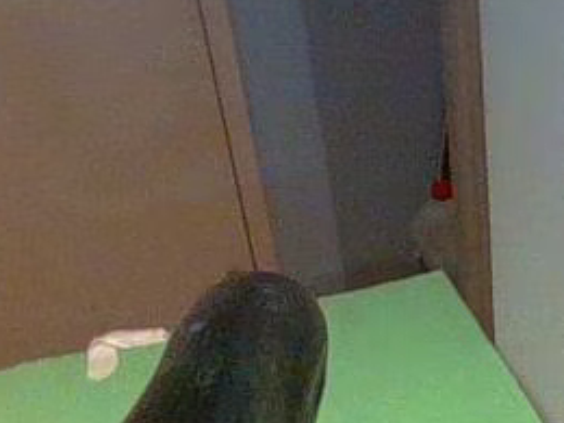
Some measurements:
Depth reading at the surface at (306, 315) (m)? No need to be exact. Just the number.
Answer:
0.10
How far is the surface at (291, 356) away from the surface at (306, 391) (m)? No need to be exact. Just the number.
Answer:
0.01
Tell me the distance from the viewpoint to the surface at (263, 356). I need it in m. No need to be exact. Just the number.
Answer:
0.08
Please report the distance between the lens and the surface at (291, 356). I need it in m. No need to be exact. Just the number.
Answer:
0.09
What is the distance between the camera and the surface at (306, 391) (m)? No need to be exact. Just the number.
Answer:
0.10
